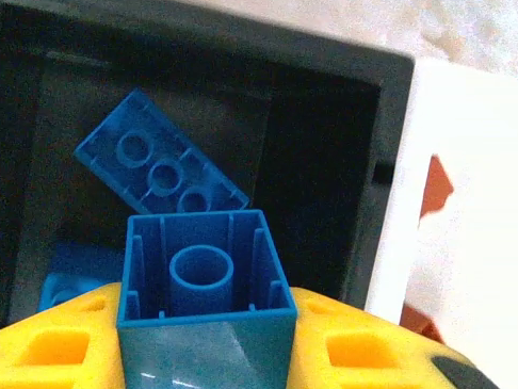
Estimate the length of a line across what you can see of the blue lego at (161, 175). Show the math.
Actual size ≈ 3.3 cm
Opposite edges: (131, 206), (192, 145)
Size in the image = √((192 − 131)² + (206 − 145)²) = 86 px
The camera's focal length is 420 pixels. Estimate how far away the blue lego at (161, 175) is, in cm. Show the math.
Distance = focal length × actual size ÷ size in the image = 420 × 3.3 ÷ 86 = 16.1 cm
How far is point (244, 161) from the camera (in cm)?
19.0
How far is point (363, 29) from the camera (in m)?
0.201
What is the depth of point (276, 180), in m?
0.173
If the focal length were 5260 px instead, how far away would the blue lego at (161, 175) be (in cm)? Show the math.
Distance = focal length × actual size ÷ size in the image = 5260 × 3.3 ÷ 86 = 201.8 cm
